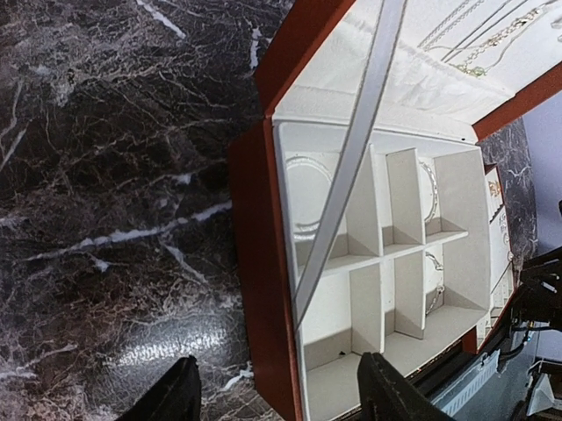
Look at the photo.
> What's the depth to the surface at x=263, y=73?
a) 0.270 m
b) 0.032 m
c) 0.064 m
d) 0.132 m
d)
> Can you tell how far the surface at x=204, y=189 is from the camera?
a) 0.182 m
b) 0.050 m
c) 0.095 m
a)
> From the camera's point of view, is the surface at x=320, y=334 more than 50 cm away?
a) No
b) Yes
a)
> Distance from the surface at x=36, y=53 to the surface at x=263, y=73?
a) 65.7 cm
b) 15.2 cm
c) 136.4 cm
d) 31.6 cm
b)
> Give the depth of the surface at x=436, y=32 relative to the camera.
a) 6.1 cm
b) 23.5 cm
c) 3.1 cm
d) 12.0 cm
d)
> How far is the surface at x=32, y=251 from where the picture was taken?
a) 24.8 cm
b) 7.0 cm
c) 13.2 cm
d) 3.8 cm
c)
